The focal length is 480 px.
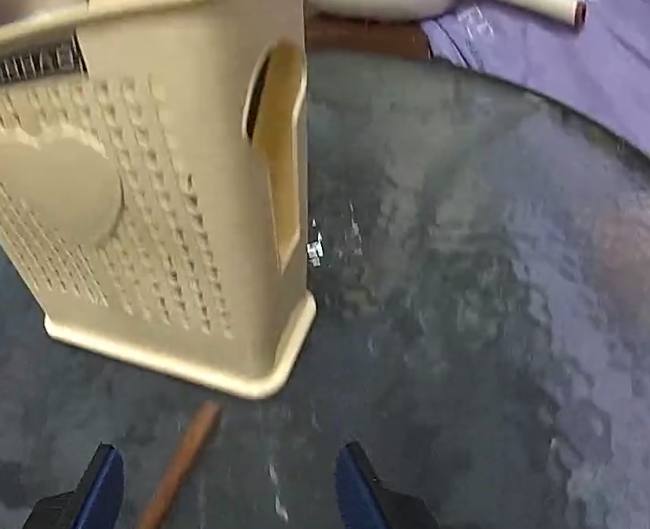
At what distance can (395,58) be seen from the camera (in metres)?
0.533

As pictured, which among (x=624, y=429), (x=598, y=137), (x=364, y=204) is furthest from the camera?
(x=598, y=137)

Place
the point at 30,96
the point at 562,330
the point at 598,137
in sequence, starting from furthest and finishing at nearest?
the point at 598,137, the point at 562,330, the point at 30,96

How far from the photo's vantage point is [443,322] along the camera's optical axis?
0.739 ft

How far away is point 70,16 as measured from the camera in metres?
0.094

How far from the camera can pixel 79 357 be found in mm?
208

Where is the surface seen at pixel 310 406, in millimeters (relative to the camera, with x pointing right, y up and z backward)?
(-5, -58, -191)

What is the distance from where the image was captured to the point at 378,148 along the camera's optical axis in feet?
1.166

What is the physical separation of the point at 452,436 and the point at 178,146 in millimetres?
146

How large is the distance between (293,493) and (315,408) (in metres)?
0.038

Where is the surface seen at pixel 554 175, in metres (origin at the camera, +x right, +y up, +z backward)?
(0.176, 0.071, -0.334)

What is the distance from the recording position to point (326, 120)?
1.291ft

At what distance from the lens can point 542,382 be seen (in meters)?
0.199

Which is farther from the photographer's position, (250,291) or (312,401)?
(312,401)

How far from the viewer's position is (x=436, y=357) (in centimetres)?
21.0

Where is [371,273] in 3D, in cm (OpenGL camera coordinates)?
(2.4, -0.4, -25.1)

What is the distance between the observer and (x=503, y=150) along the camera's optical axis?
360 millimetres

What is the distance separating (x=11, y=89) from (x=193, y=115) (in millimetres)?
61

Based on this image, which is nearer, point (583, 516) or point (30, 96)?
point (30, 96)

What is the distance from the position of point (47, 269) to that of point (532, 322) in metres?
0.229

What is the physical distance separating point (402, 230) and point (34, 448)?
225mm

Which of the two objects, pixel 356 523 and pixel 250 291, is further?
pixel 250 291

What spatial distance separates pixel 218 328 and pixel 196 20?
111mm
